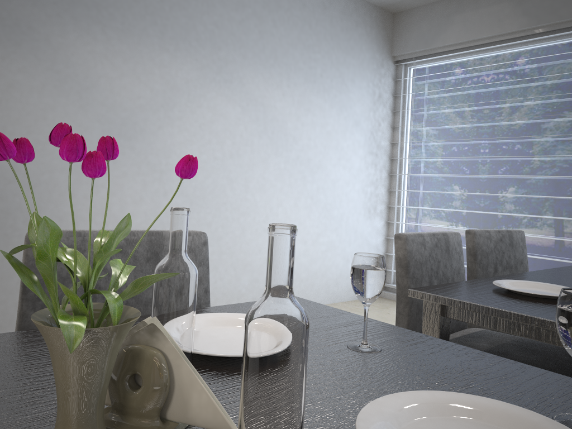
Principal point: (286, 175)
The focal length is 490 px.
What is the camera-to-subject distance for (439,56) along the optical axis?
406 cm

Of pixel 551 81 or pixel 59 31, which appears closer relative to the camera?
pixel 59 31

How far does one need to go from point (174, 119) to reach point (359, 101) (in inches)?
67.9

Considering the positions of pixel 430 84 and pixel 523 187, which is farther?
pixel 430 84

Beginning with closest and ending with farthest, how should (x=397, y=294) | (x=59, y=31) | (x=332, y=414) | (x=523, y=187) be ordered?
1. (x=332, y=414)
2. (x=397, y=294)
3. (x=59, y=31)
4. (x=523, y=187)

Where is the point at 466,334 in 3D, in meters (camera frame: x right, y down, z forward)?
(0.55, 0.48, 1.51)

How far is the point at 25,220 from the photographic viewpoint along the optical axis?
2.46m

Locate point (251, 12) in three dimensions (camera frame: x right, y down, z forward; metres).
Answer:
(-0.23, -1.11, 3.36)

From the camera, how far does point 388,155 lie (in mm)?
4368

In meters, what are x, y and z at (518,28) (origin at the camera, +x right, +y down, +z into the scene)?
(1.67, -1.06, 3.54)

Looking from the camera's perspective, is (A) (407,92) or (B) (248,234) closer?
(B) (248,234)

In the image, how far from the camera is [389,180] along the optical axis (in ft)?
14.4

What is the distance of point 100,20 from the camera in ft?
8.81

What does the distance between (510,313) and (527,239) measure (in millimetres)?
2803

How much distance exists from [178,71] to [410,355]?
2.59 metres

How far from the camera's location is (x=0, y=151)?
0.38 metres

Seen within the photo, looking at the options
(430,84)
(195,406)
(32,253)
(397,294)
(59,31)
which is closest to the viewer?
(195,406)

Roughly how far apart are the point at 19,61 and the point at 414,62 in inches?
123

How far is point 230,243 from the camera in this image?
3.27m

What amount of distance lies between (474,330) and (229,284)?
197 cm

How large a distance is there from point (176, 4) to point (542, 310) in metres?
2.63

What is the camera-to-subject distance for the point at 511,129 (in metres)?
3.70

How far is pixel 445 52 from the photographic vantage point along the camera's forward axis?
407 centimetres
